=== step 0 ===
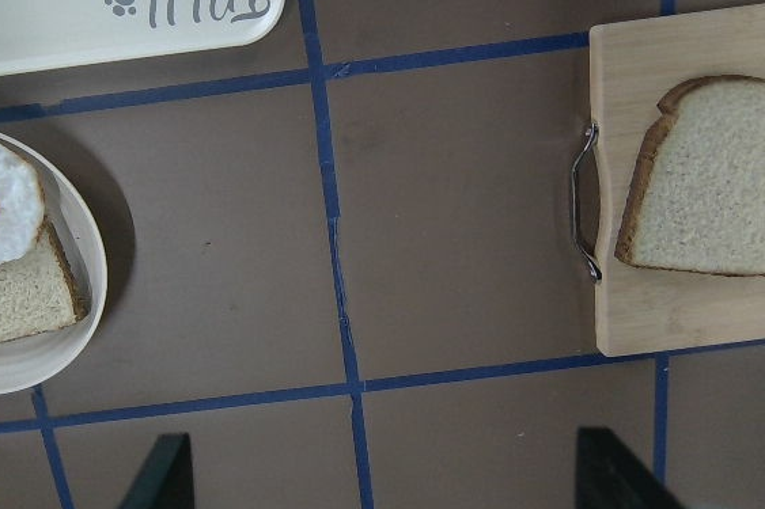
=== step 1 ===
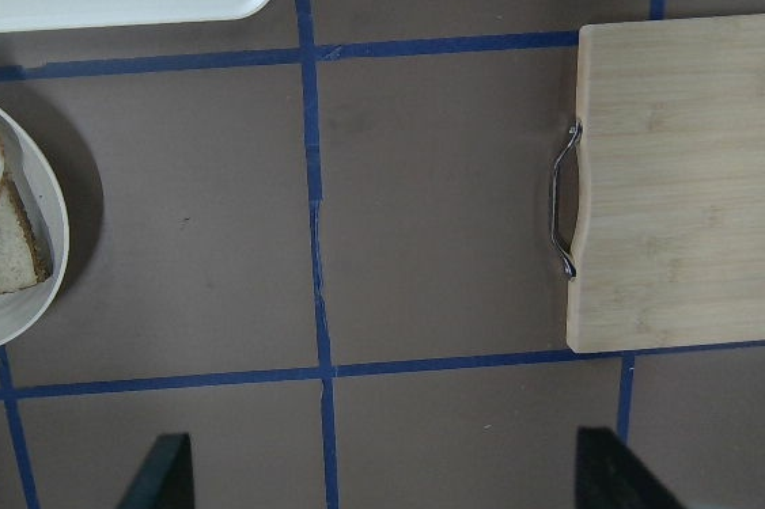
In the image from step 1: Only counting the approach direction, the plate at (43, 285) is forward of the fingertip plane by 28.4 centimetres.
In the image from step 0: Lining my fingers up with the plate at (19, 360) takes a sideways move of 24.4 centimetres to the left.
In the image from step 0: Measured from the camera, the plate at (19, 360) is 46.6 centimetres away.
